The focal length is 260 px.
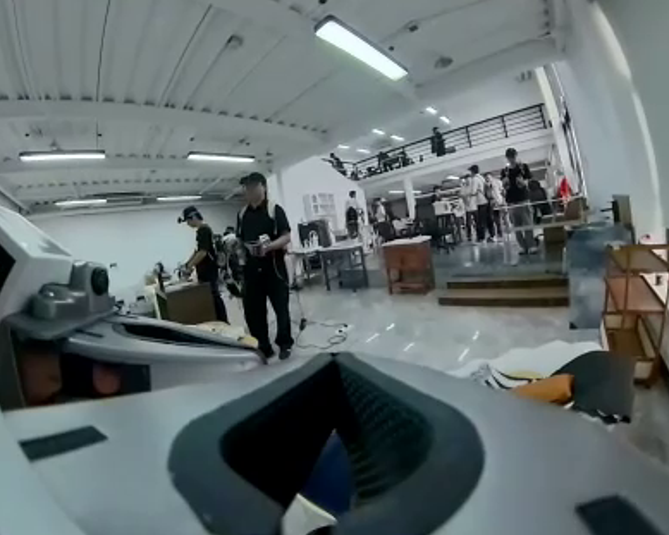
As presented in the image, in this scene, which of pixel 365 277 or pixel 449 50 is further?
pixel 365 277

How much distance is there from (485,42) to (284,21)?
2.210 metres

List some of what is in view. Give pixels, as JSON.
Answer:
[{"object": "chair", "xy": [599, 384]}, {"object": "person", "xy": [258, 262]}]

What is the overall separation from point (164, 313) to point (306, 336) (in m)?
1.547

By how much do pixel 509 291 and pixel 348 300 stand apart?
2178 millimetres

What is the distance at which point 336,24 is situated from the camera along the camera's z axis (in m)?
1.315

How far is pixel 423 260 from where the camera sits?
3.408 m

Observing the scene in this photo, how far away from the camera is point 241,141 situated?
4.009 meters

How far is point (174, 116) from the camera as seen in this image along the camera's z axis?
251.0 centimetres

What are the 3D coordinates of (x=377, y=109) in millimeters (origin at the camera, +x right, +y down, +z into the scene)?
(655, -2377, 3421)

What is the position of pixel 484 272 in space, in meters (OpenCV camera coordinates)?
(1.927, 0.115, 3.098)

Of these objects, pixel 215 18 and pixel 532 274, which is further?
pixel 532 274

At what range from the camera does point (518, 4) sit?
129.4 cm

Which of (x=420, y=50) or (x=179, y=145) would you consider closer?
(x=420, y=50)

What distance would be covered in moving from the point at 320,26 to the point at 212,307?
2714 millimetres

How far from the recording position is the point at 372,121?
356.9cm

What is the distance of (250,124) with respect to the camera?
10.642 feet

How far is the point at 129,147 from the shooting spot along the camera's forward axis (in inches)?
122.64
